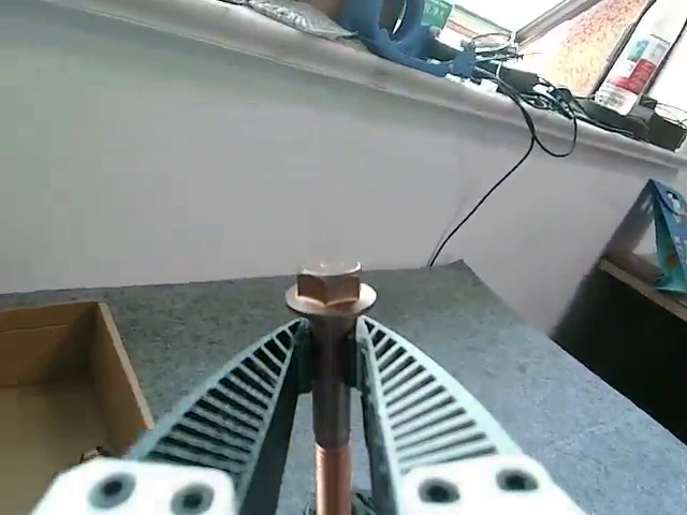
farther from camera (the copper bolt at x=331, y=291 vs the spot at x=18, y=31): spot at x=18, y=31
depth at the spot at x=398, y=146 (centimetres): 57.8
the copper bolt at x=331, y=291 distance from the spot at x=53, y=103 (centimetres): 33.2
